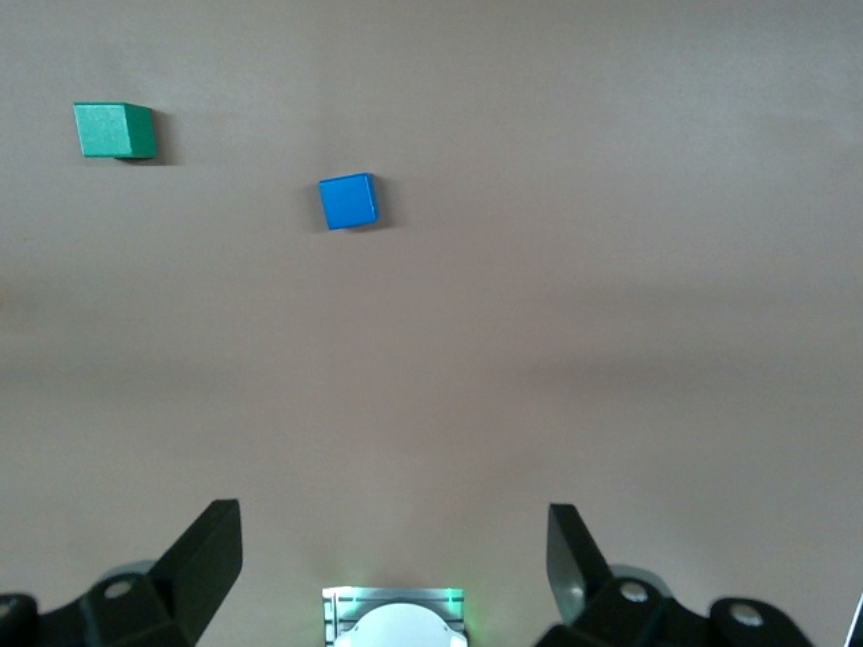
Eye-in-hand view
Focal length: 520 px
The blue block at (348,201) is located 41.1 cm from the end effector's fingertips.
